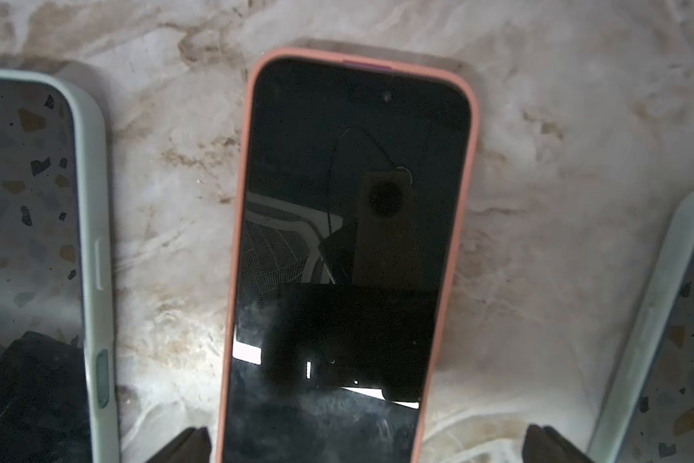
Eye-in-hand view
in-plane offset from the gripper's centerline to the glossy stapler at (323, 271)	Can't see any glossy stapler.
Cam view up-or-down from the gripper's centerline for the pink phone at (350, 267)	Up.
